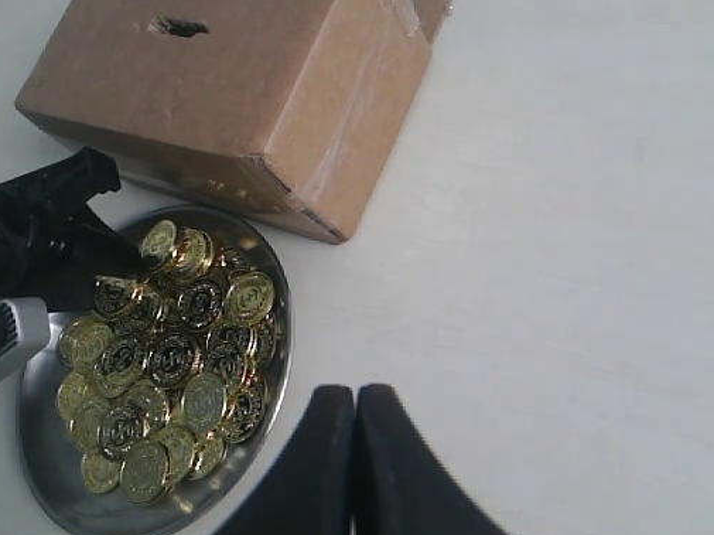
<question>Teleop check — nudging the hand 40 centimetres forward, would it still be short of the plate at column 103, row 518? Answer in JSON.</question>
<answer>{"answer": false}</answer>
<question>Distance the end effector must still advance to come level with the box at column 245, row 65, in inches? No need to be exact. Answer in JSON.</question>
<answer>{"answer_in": 10}</answer>
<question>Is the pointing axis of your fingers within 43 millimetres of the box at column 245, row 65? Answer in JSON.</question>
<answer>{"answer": false}</answer>
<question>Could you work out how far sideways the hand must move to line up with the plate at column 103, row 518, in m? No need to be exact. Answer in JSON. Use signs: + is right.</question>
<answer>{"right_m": -0.14}</answer>
